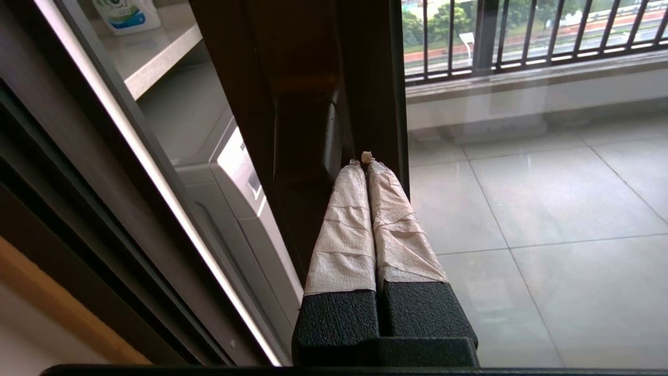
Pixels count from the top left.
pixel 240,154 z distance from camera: 0.63m.
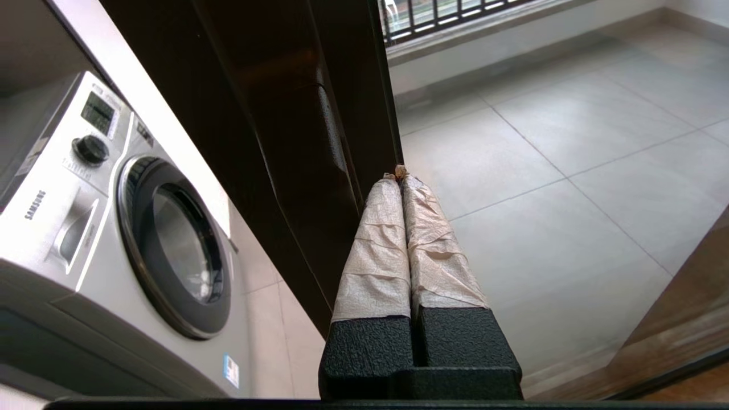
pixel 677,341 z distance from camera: 0.91m.
